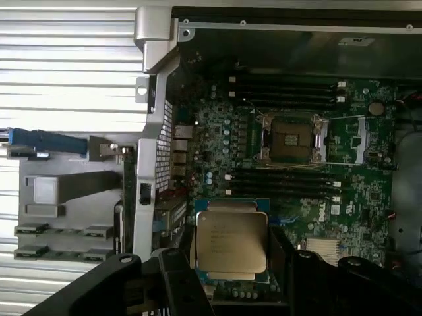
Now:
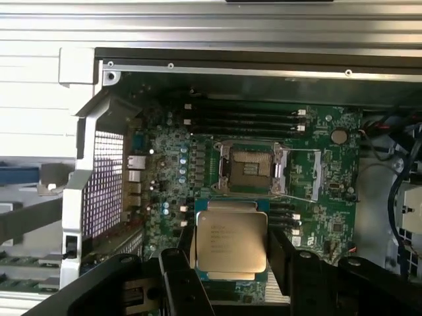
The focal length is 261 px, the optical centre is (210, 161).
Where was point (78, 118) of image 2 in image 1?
[149, 75]
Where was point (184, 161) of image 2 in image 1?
[228, 132]
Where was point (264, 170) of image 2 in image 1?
[304, 141]
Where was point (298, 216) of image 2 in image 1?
[339, 183]
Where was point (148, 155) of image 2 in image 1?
[194, 125]
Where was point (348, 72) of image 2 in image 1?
[409, 26]
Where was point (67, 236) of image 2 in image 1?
[141, 184]
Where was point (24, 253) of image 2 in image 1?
[67, 225]
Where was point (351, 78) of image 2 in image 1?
[412, 32]
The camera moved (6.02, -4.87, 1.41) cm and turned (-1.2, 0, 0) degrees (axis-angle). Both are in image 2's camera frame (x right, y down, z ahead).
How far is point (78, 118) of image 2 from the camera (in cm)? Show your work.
Same point in image 1: (149, 75)
Lens distortion: small
Without the rotation = (149, 75) rotated by (1.2, 0, 0) degrees = (149, 69)
Shift in x = 149 − 78 = 71 px
Pixels from centre = 149 − 210 = -61 px
Depth = (focal length × move right − pixels from centre × move ahead) ÷ shift = (261 × 6.02 − (-61) × 1.41) ÷ 71 = (1571.22 − (-86.01)) ÷ 71 = 1657.23 ÷ 71 = 23.3 cm
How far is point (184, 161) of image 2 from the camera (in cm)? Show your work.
Same point in image 1: (228, 132)
Lens distortion: small
Without the rotation = (228, 132) rotated by (1.2, 0, 0) degrees = (228, 126)
Shift in x = 228 − 184 = 44 px
Pixels from centre = 228 − 210 = 18 px
Depth = (focal length × move right − pixels from centre × move ahead) ÷ shift = (261 × 6.02 − 18 × 1.41) ÷ 44 = (1571.22 − 25.38) ÷ 44 = 1545.84 ÷ 44 = 35.1 cm
